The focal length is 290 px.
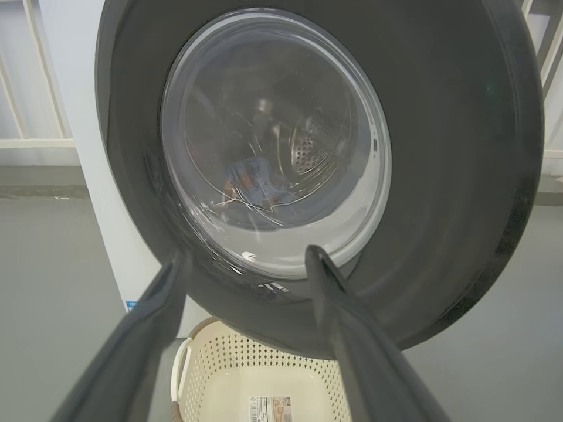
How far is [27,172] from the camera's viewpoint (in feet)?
3.639

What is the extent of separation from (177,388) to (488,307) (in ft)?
2.505

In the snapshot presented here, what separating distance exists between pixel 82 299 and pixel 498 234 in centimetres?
82.5

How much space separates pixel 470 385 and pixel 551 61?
1.339 meters

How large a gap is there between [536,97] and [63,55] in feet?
1.545

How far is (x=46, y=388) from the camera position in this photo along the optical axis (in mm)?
492

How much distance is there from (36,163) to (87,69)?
116.3cm

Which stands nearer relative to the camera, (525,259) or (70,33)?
(70,33)

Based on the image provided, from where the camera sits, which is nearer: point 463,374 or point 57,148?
point 463,374

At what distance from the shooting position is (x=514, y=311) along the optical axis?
756mm

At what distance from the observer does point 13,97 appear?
977 mm

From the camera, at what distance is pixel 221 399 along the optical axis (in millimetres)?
517

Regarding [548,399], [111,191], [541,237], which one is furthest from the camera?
[541,237]

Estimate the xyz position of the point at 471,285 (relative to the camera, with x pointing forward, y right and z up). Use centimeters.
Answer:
(23.7, 15.0, -5.9)

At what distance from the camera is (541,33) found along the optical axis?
117.0cm

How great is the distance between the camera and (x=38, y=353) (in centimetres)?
54.4

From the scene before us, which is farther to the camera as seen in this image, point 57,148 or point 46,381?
point 57,148

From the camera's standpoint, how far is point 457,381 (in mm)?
578

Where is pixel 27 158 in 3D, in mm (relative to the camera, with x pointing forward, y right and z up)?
(1131, -1116, 231)

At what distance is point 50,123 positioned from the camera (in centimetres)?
105.6

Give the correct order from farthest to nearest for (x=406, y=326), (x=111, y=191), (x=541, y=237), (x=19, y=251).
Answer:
(x=541, y=237)
(x=19, y=251)
(x=111, y=191)
(x=406, y=326)

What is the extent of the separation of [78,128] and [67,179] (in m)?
0.917

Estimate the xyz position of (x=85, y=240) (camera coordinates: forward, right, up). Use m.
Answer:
(0.856, -0.627, -0.096)
